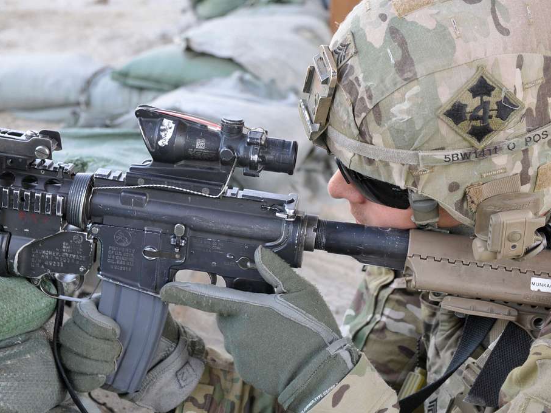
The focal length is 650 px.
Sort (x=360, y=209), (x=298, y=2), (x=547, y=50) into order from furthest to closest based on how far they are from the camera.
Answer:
(x=298, y=2) → (x=360, y=209) → (x=547, y=50)

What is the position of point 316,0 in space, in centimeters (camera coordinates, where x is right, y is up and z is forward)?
(42, 213, 673)

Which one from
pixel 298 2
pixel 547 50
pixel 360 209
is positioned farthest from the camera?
pixel 298 2

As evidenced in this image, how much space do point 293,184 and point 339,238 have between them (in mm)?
2455

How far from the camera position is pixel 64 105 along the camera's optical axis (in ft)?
17.0

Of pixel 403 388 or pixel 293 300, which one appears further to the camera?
pixel 403 388

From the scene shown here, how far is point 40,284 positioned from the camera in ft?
6.66

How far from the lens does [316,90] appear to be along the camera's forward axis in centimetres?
194

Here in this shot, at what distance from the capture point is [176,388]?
2.12 metres

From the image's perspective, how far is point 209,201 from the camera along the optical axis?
193cm

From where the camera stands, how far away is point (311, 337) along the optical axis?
5.81 feet

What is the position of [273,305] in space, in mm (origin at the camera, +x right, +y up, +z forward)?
(-7, -273, 1784)

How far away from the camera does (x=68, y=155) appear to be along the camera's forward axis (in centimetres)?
325

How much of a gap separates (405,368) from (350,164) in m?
1.11

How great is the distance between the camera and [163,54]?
17.0 feet

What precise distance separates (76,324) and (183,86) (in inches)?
124

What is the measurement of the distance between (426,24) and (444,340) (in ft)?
3.60

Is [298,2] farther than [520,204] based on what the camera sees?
Yes

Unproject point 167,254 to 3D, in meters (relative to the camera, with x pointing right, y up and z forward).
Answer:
(-0.32, -0.14, 1.96)

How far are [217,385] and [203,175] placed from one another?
2.45ft

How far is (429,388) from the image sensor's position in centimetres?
206

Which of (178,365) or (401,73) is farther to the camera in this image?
(178,365)

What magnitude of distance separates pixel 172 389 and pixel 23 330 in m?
0.51
